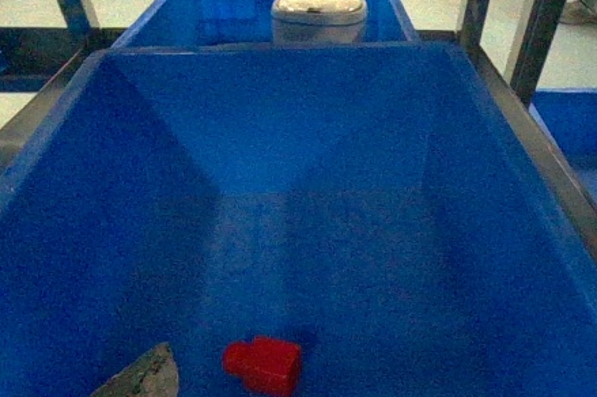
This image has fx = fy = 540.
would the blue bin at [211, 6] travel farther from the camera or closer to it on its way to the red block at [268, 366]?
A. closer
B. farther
A. closer
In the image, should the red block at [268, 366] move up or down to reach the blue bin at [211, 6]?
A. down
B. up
B. up
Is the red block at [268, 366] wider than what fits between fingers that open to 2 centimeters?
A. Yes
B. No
A. Yes
